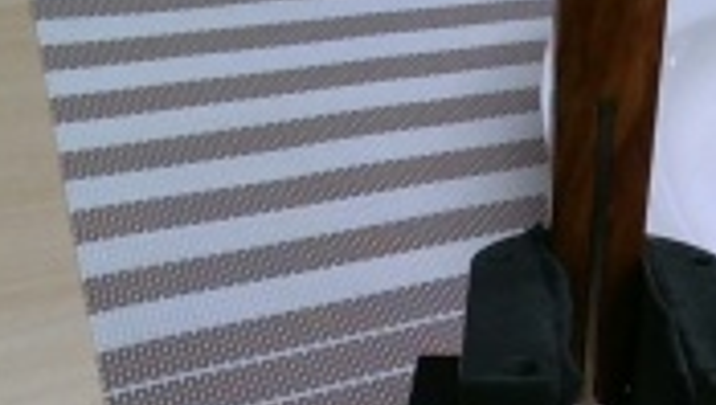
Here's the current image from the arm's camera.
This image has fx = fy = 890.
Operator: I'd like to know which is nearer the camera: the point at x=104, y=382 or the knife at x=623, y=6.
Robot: The knife at x=623, y=6
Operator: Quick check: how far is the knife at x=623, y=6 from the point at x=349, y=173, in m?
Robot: 0.19 metres
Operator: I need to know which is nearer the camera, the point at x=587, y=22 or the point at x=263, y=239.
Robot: The point at x=587, y=22
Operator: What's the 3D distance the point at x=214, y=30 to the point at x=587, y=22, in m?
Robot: 0.24 metres
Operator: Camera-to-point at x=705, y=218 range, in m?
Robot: 0.26 metres
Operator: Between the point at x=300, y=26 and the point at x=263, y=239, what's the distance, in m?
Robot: 0.09 metres
